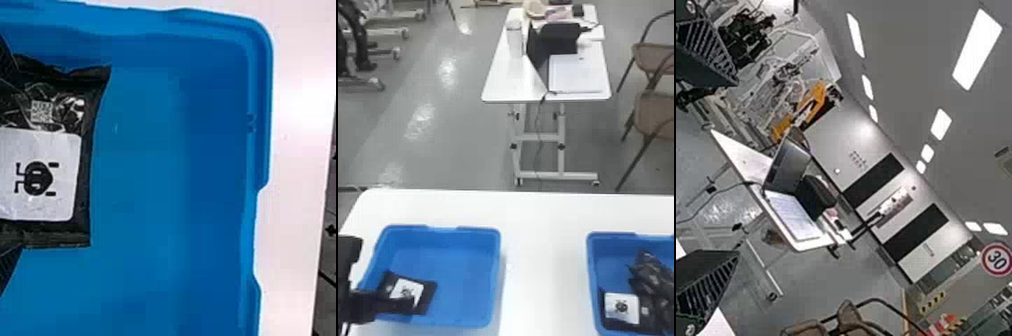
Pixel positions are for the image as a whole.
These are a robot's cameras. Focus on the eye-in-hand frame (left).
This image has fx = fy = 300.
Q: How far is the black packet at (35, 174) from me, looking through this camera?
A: Around 19.3 cm
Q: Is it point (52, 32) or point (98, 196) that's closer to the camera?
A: Point (52, 32)
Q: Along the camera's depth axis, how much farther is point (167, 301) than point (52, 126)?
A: Around 11.7 cm
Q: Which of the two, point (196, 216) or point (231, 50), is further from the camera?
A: Point (196, 216)
